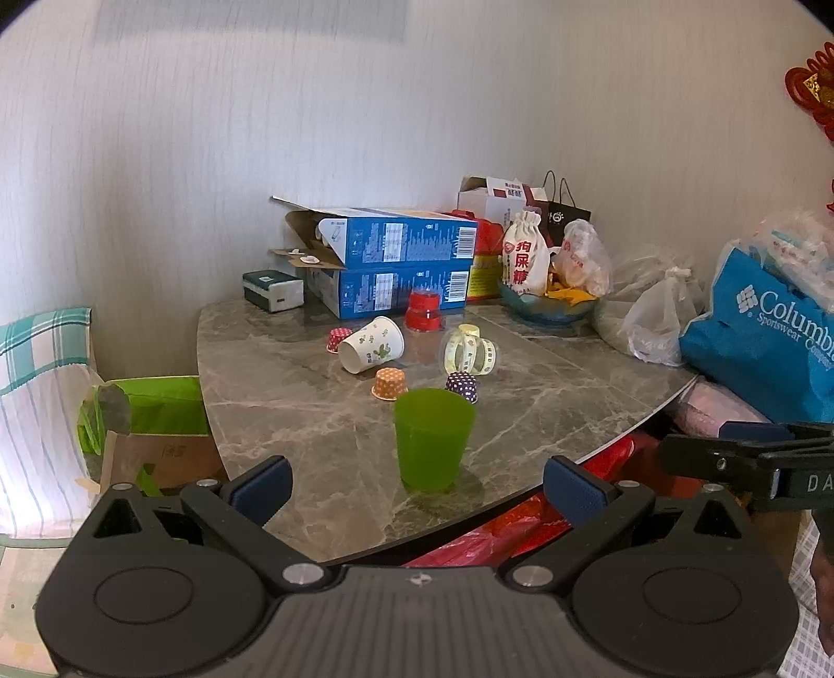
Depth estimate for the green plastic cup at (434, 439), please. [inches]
12.5 in from the camera.
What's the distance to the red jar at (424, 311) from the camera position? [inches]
The red jar at (424, 311) sits about 27.4 in away.
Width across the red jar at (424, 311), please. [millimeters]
roughly 62 mm
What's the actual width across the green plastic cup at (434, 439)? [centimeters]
About 6.1 cm across.
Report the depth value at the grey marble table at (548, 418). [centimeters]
Depth: 48.0 cm.
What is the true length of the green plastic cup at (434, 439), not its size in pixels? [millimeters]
Estimated 99 mm.
